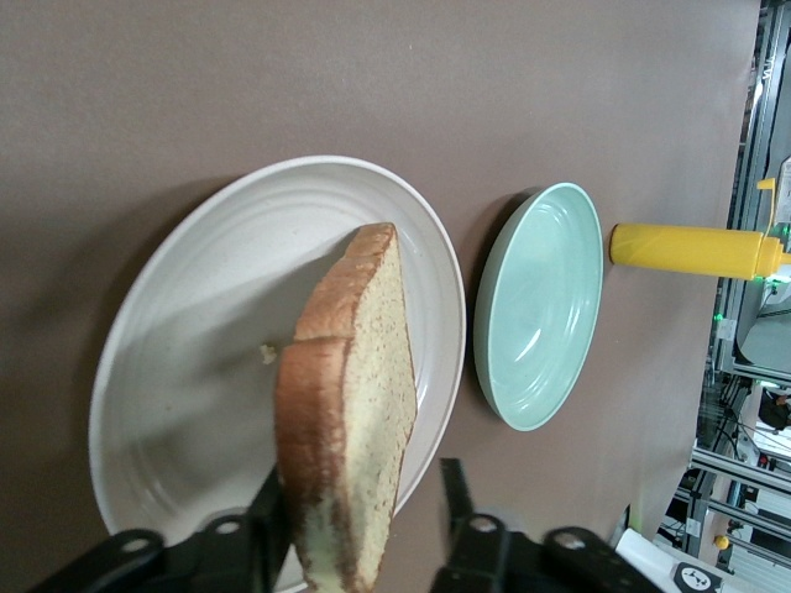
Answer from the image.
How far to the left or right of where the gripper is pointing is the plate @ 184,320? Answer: Left: 7.0 cm
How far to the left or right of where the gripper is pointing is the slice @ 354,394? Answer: Left: 0.2 cm
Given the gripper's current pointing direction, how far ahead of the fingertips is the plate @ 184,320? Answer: 1.9 cm
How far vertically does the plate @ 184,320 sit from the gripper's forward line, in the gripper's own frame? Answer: Up: 5.4 cm
